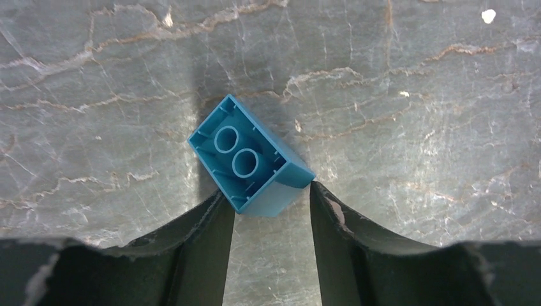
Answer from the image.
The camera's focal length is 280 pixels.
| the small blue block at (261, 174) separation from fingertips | 3.6 cm |
